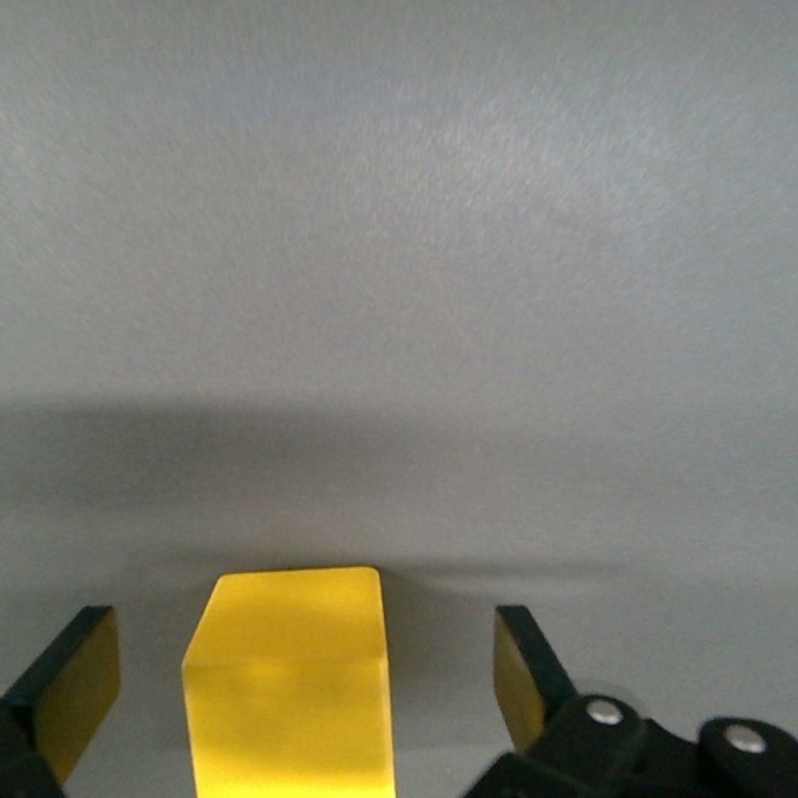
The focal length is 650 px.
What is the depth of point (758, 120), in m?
0.177
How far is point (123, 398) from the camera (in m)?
0.189
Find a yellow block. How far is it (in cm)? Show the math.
Position in the image: (290, 685)
Opposite edges: (184, 690), (390, 681)
Span in the image = sqrt((390 - 184)**2 + (690 - 681)**2) = 206 px
True span ~ 4.8 cm
Depth = focal length * true span / span in the image = 650 * 4.8 / 206 = 15.1 cm
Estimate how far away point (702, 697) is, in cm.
20.8
